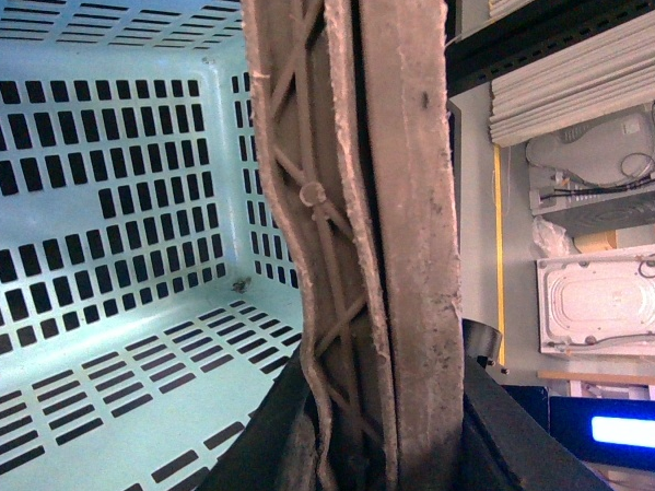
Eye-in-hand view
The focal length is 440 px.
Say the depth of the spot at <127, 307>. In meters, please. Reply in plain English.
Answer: Relative to the camera, the spot at <127, 307> sits at a depth of 0.327 meters.
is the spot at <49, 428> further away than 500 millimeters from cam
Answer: No.
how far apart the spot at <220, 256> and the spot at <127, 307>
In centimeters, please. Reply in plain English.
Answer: The distance from the spot at <220, 256> to the spot at <127, 307> is 8.4 centimeters.
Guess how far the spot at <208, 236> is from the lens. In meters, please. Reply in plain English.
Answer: Measured from the camera, the spot at <208, 236> is 0.367 meters away.
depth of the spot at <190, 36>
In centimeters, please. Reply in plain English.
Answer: The spot at <190, 36> has a depth from the camera of 28.4 centimeters.
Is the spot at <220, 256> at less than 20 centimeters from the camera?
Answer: No.
